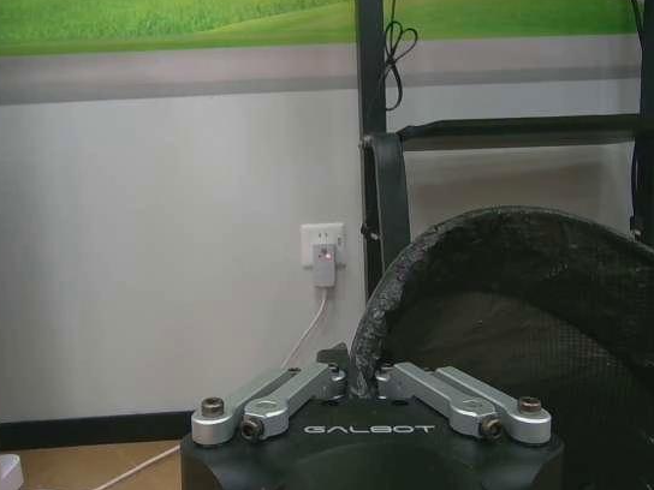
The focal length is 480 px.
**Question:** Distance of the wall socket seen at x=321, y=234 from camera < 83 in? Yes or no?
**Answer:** yes

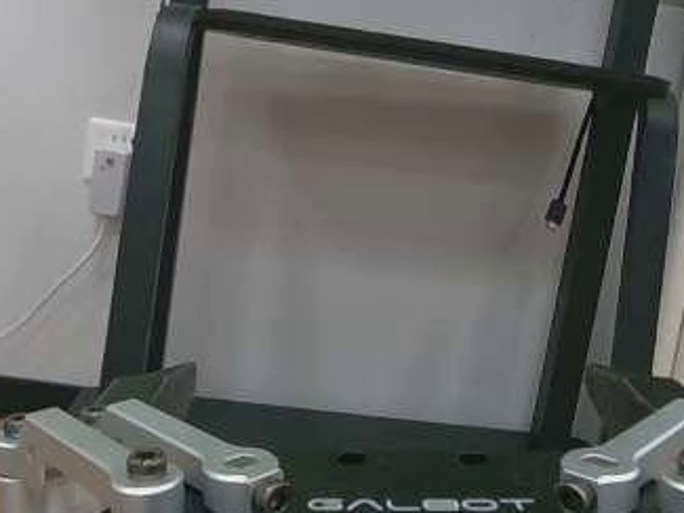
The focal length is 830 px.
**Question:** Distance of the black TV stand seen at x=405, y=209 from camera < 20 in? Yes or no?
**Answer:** no

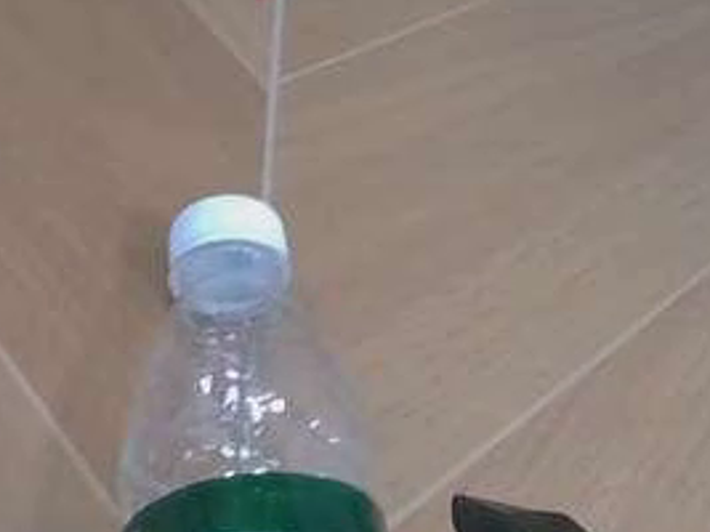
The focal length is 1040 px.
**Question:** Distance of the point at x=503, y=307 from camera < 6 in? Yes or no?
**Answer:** no

